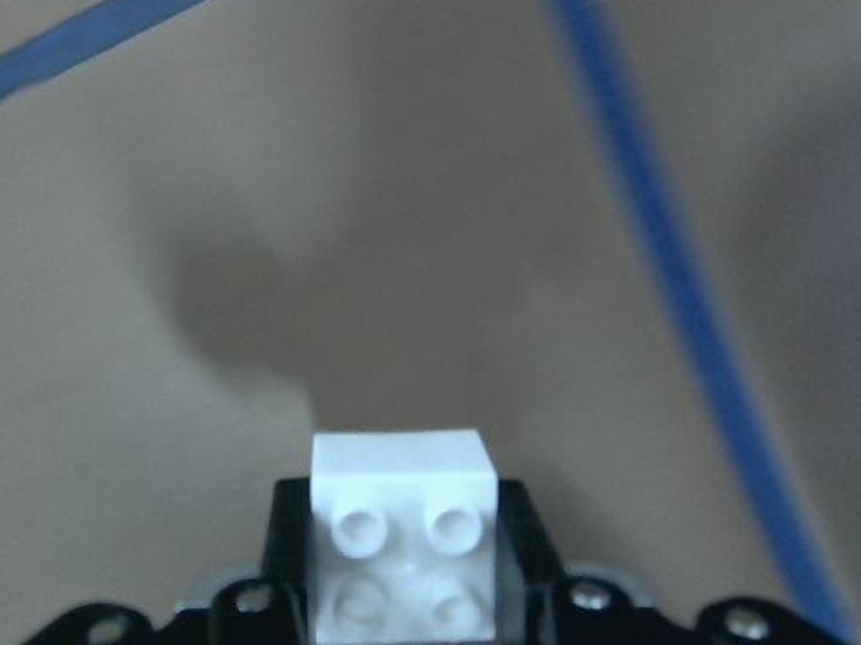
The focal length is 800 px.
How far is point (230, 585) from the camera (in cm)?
11.7
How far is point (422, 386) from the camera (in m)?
0.198
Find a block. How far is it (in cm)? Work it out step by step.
Position in the image: (403, 502)
Endpoints: (313, 537), (493, 537)
Apparent size = 493 − 313 = 180 px
Actual size ≈ 3.1 cm
Distance from the camera = focal length × actual size ÷ apparent size = 800 × 3.1 ÷ 180 = 13.8 cm
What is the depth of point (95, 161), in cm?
19.2
